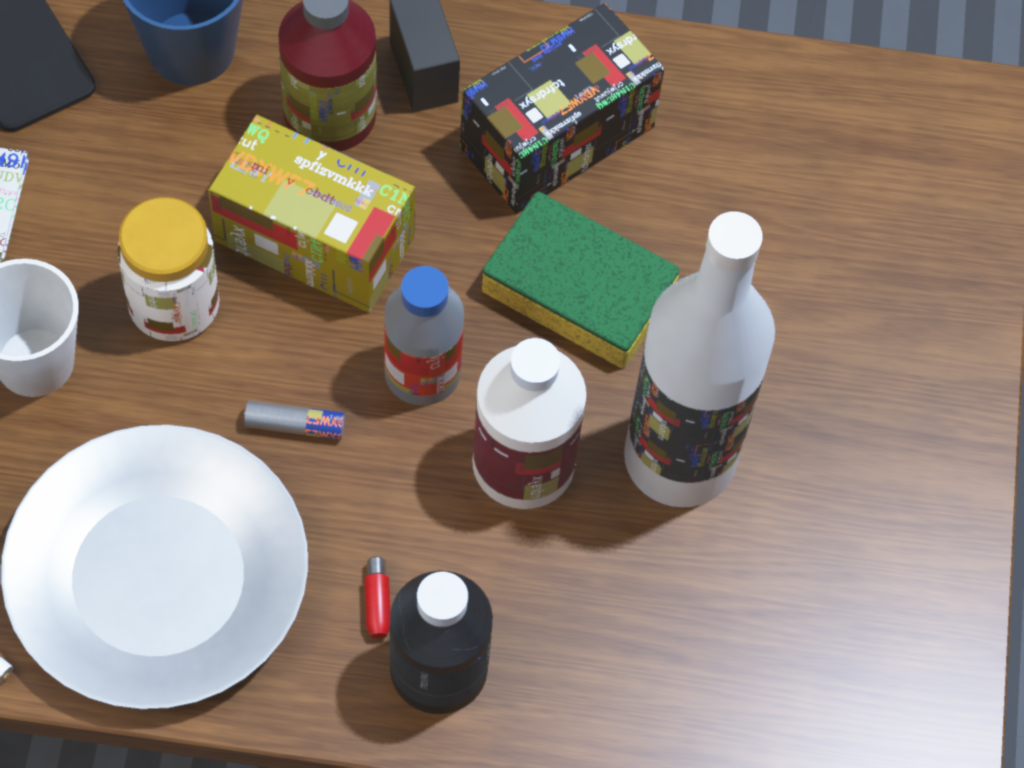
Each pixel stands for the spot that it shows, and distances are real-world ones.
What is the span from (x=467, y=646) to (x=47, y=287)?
0.384 meters

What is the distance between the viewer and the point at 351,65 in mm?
1714

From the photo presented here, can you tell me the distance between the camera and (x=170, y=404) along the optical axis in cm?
171.0

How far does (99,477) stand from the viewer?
166.9cm

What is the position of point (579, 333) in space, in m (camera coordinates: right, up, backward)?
(0.046, 0.034, -1.726)

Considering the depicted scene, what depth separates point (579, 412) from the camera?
63.03 inches

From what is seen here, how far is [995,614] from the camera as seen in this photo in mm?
1669

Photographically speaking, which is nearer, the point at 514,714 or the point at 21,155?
the point at 514,714

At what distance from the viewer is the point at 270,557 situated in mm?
1652

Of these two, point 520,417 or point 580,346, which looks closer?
point 520,417

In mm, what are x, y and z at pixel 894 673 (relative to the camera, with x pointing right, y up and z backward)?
(247, -187, -1648)

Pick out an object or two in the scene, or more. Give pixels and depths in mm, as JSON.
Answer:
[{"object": "box", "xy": [312, 213], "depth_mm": 1696}, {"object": "jar", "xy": [168, 269], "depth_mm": 1643}]

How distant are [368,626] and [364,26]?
0.405m

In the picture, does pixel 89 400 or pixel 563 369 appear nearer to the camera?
pixel 563 369

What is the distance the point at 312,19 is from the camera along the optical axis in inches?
66.45

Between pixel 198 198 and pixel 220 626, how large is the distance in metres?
0.320

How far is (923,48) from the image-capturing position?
2.642m

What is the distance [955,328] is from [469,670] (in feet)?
1.448
